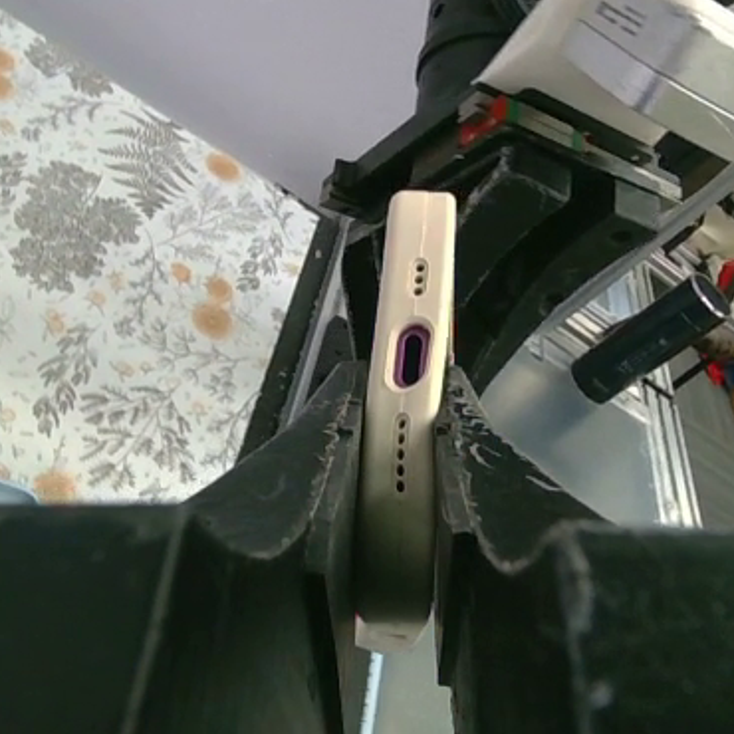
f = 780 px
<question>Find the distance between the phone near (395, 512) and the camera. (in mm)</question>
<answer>109</answer>
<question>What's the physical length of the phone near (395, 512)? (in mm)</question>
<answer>73</answer>
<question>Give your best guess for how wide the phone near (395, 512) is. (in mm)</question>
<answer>10</answer>
